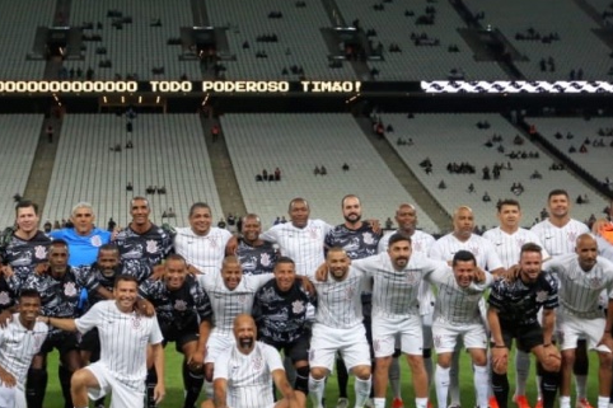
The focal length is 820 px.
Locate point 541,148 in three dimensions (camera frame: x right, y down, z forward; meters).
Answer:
(12.68, -3.09, 46.37)

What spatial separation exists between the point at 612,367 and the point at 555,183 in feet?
114

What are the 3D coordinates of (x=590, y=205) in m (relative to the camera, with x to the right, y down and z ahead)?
(13.43, 0.01, 40.90)

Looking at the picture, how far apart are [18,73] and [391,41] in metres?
21.8

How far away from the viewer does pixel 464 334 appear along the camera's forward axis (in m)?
9.43

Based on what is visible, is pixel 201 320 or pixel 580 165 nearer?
pixel 201 320

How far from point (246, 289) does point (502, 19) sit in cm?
4760

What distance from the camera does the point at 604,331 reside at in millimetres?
9499

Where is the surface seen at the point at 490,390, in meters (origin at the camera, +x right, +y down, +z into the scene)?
(2.03, 2.08, 9.58)

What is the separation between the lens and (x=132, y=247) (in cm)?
960

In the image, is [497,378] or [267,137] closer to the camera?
[497,378]

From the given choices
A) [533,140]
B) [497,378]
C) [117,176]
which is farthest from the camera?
[533,140]

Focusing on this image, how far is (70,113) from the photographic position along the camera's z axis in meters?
45.4

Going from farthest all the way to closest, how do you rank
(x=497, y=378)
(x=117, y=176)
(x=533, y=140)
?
1. (x=533, y=140)
2. (x=117, y=176)
3. (x=497, y=378)

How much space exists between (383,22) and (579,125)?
13012mm

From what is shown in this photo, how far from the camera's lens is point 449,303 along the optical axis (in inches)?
372

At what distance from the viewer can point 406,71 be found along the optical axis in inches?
1860

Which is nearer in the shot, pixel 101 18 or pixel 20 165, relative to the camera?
pixel 20 165

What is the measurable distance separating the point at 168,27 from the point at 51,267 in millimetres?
42111

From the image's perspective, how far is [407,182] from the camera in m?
42.2

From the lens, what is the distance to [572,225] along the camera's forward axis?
1044 cm

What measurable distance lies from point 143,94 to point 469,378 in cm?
3554

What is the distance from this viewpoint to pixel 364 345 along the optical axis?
30.3ft
